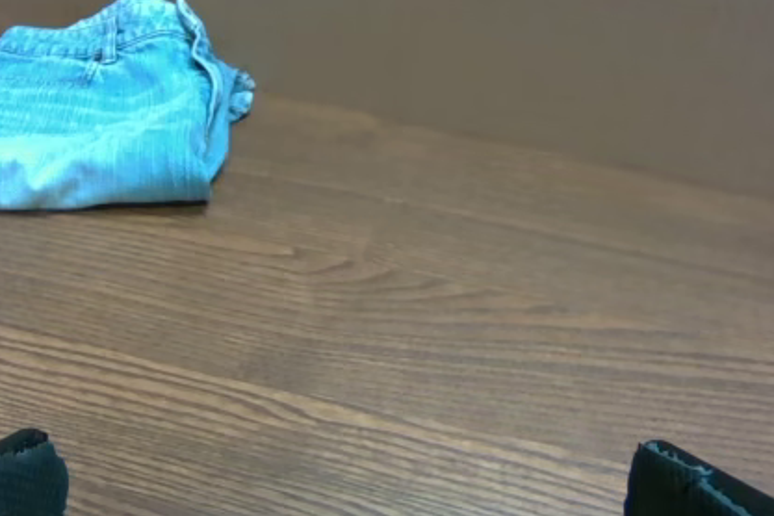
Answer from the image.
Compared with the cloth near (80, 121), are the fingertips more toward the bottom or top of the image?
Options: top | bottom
bottom
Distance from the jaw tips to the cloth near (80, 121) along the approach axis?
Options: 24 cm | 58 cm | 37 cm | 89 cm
37 cm
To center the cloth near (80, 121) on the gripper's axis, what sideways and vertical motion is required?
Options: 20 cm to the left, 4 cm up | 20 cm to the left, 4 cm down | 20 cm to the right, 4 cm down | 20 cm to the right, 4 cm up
20 cm to the left, 4 cm down
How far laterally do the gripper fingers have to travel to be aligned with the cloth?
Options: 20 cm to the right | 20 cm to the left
20 cm to the left
